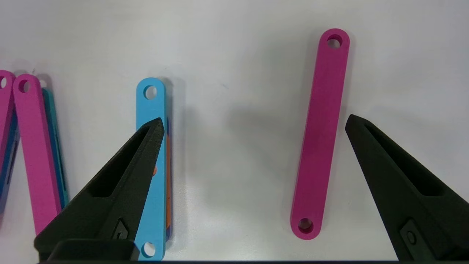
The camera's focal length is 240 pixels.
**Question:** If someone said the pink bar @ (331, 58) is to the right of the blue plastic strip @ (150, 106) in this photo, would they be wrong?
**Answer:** no

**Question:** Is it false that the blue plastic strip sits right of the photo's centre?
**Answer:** yes

